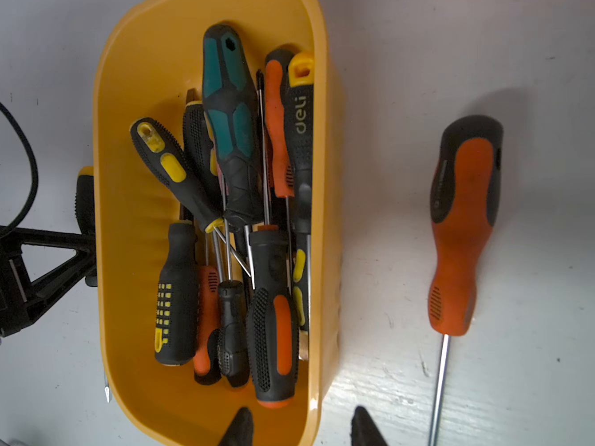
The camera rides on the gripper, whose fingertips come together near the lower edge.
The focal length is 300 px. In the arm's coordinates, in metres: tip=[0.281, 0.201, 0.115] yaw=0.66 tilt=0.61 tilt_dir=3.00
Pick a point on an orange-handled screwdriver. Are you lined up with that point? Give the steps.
Orange-handled screwdriver: at (466, 183)
Spot straight below the gripper: (370, 332)
Error right in the image: about 0.049 m
Error up in the image: about 0.079 m
Image right, in the arm's axes = (cos(yaw), sin(yaw)) = (cos(0.66), sin(0.66)) = (0.790, 0.613)
Image up, in the arm's axes = (-sin(yaw), cos(yaw)) = (-0.613, 0.790)
Move = error right * image right + error up * image up = 0.049 * (0.790, 0.613) + 0.079 * (-0.613, 0.790) = (-0.010, 0.092) m
Goal = tip + move = (0.281, 0.201) + (-0.010, 0.092) = (0.271, 0.293) m
Length of the move = sqrt((-0.010)^2 + 0.092^2) = 0.093 m
Lined up (within 0.02 m)? 0.093 >= 0.02, so no
